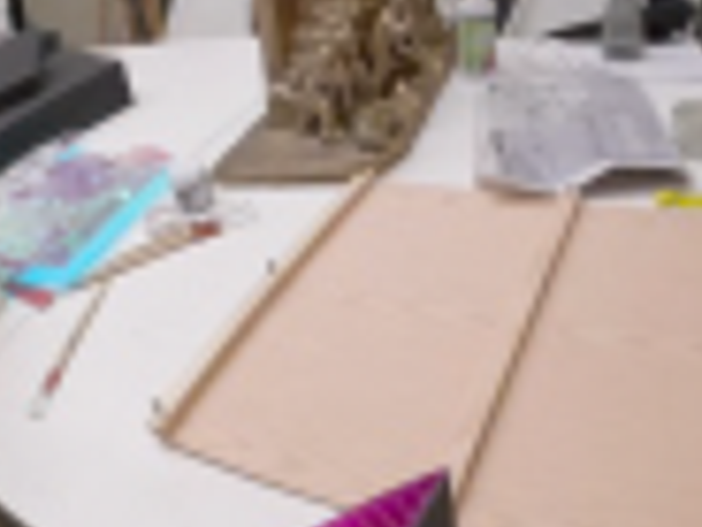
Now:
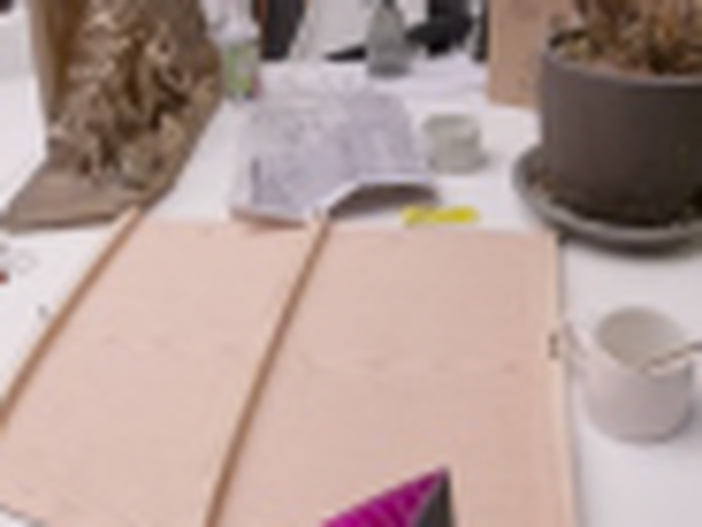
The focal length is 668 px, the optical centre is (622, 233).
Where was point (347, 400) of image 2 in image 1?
[610, 374]
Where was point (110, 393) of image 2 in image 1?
[349, 351]
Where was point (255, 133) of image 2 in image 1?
[493, 106]
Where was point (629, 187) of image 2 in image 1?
out of view
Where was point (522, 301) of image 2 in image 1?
out of view
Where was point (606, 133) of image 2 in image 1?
out of view
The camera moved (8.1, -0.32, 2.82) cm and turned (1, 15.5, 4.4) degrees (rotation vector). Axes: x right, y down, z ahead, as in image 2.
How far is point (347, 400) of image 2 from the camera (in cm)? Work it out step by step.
Match in image 1: (610, 374)
Lens distortion: too large to triangulate
Depth by eye ≈ 52.3 cm
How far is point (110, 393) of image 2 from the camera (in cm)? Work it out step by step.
Match in image 1: (349, 351)
Lens distortion: too large to triangulate
Depth by eye ≈ 46.3 cm
